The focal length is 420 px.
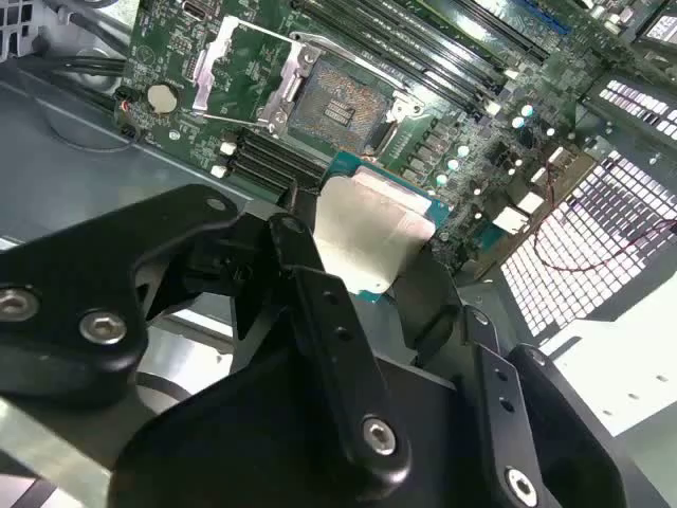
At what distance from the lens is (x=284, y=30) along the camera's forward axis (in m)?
0.269

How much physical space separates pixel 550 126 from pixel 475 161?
0.056 meters

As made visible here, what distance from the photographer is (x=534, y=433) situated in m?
0.099

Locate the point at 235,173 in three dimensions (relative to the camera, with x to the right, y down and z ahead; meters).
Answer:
(-0.078, -0.061, 0.325)

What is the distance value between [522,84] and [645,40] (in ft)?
0.238

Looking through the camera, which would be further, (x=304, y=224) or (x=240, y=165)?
(x=240, y=165)

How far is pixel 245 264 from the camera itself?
0.105 meters

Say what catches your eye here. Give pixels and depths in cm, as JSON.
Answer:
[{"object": "cpu cover", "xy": [209, 75], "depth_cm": 24.2}]

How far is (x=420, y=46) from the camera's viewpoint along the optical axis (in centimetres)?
27.0

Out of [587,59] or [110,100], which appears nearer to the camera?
[587,59]

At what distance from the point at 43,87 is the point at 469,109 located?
305 millimetres

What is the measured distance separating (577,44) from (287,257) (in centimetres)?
27.6

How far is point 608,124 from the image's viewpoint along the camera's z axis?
0.279m

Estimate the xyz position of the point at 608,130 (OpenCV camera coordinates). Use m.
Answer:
(0.183, -0.082, 0.279)

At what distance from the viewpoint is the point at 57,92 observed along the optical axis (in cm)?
30.5

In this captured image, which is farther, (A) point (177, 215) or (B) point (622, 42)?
(B) point (622, 42)

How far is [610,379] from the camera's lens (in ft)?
1.618

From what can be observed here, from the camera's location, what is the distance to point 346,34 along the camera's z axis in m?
0.267
